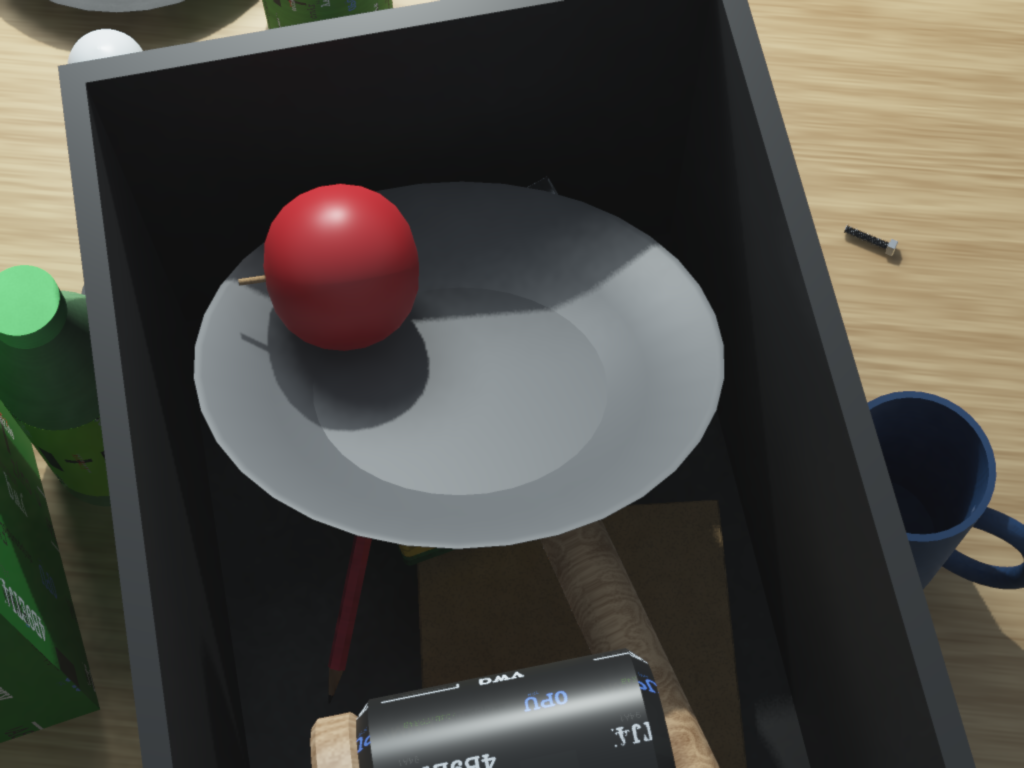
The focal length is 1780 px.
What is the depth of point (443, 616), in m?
0.75
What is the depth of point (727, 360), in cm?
79.8
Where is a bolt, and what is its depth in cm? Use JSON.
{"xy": [872, 239], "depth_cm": 87.8}
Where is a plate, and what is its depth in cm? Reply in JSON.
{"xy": [477, 380], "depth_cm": 68.8}
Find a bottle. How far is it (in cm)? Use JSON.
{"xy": [52, 378], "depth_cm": 71.1}
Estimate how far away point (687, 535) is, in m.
0.76
